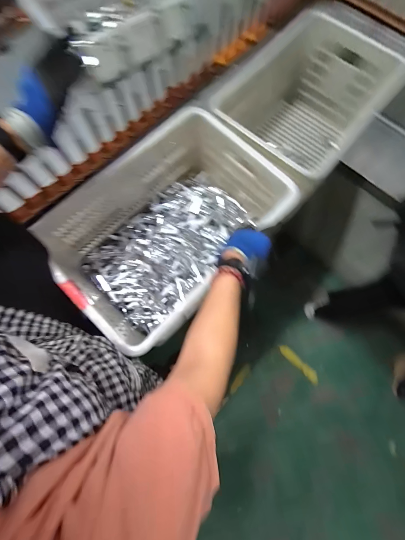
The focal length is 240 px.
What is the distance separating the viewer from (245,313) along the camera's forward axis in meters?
1.57

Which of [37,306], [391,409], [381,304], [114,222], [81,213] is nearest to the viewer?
[37,306]

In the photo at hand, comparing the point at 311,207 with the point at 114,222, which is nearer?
the point at 114,222

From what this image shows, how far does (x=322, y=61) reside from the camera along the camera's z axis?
2.745ft

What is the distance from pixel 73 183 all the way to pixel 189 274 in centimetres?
41.0

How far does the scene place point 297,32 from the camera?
75.3cm

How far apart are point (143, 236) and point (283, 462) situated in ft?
4.68

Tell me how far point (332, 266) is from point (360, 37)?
91.0 cm

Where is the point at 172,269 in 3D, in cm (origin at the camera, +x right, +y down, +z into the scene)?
(-8.4, -0.3, 68.3)

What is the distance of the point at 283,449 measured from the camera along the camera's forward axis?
133.6 centimetres

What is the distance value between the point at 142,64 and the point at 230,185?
51.0 cm

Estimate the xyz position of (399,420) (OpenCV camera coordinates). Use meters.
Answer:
(0.993, 0.759, 1.233)

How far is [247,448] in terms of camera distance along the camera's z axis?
53.66 inches

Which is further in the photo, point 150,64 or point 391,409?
point 391,409

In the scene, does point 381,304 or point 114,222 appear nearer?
point 114,222

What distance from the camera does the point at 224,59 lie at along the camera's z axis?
2.785 ft

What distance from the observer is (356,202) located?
105.4 centimetres

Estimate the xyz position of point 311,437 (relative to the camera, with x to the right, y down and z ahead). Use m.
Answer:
(0.598, 0.913, 1.335)

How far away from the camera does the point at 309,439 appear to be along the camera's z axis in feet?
4.38

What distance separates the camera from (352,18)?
88.4 centimetres

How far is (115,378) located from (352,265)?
1.27 meters

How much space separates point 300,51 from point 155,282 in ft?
2.83

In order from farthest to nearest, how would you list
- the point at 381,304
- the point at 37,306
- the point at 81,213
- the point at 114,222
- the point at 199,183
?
the point at 381,304
the point at 199,183
the point at 114,222
the point at 81,213
the point at 37,306
